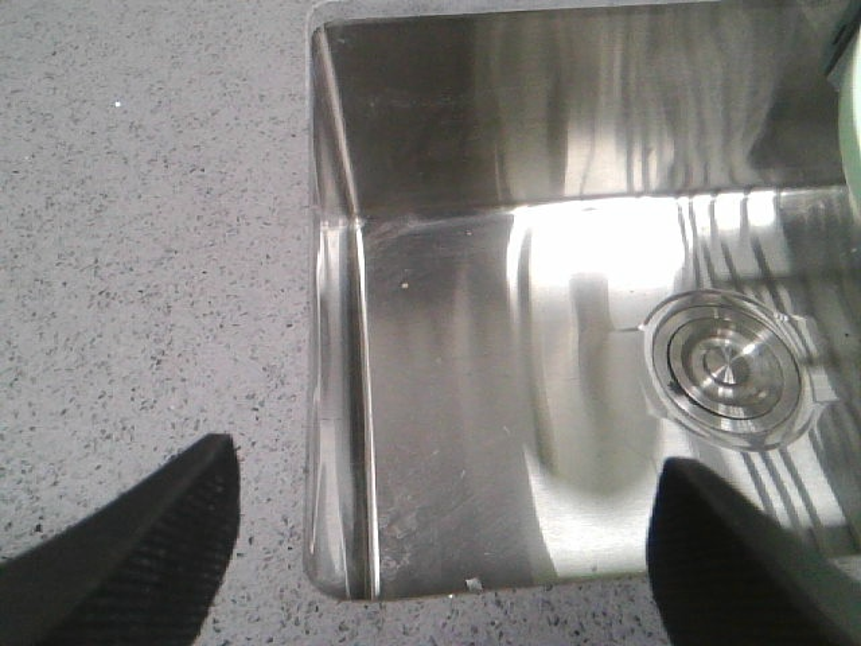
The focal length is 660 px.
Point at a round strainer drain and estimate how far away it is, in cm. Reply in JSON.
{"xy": [728, 377], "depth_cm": 50.2}
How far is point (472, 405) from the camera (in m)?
0.48
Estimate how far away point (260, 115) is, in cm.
35.9
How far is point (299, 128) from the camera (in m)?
0.35
